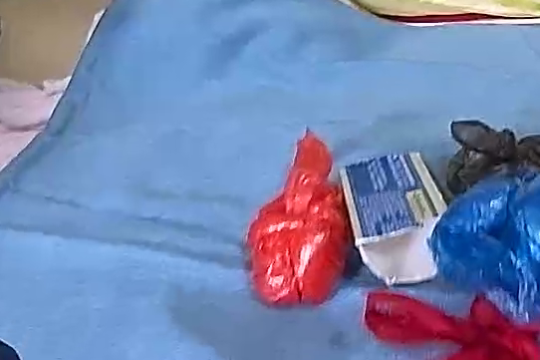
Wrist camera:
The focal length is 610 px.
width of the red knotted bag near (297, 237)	2 in
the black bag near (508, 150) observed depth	14 in
